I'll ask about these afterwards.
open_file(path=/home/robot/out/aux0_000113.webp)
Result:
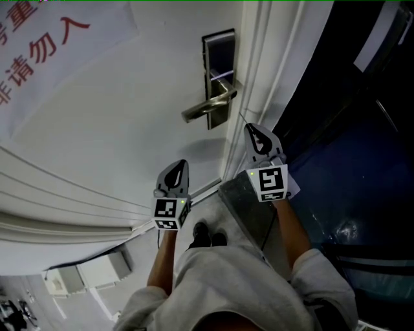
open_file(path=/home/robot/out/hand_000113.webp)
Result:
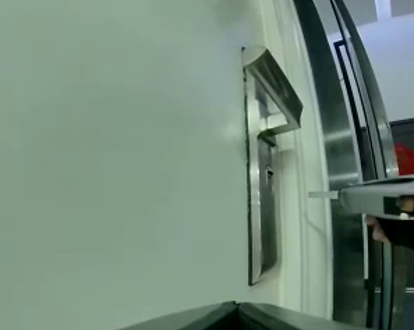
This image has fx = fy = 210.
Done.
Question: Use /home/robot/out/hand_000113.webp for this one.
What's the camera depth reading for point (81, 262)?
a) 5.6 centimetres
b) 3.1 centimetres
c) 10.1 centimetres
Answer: c)

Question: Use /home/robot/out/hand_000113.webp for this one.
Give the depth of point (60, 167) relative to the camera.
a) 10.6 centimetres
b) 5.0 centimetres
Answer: a)

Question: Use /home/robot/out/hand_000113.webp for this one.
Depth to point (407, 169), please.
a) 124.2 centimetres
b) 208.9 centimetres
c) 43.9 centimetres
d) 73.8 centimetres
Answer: b)

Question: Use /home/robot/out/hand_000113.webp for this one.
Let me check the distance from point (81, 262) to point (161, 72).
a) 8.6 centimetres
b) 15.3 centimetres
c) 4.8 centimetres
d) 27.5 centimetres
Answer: b)

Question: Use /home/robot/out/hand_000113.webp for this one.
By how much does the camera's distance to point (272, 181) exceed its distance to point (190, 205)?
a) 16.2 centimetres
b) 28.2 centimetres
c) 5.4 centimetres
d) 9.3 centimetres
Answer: d)

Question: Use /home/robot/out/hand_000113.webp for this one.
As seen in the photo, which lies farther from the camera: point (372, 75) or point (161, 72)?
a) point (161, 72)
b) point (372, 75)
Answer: b)

